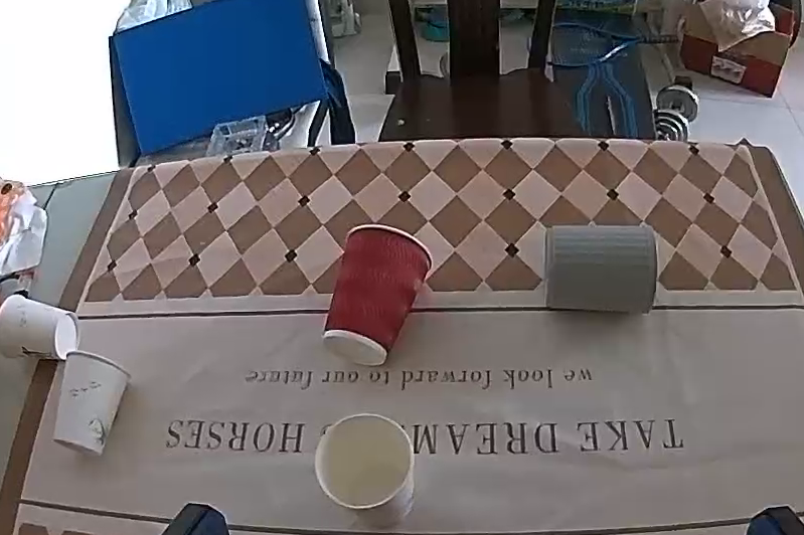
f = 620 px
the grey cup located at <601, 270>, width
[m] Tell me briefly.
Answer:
It's about 0.102 meters across.
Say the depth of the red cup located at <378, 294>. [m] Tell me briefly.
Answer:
Depth: 0.542 meters.
